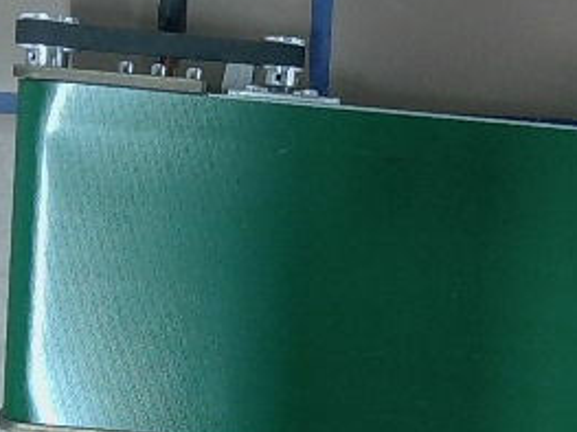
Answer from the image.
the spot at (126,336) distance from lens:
432 millimetres
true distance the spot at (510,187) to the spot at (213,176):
125 millimetres
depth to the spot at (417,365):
440 millimetres
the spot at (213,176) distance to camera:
427 millimetres
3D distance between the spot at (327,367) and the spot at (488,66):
169 millimetres
